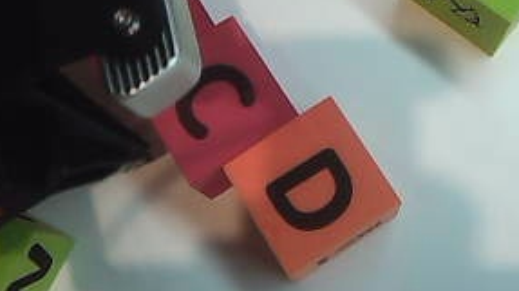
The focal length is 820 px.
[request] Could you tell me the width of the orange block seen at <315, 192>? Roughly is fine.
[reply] Around 5cm.
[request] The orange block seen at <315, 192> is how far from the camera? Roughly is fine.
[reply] Around 31cm.
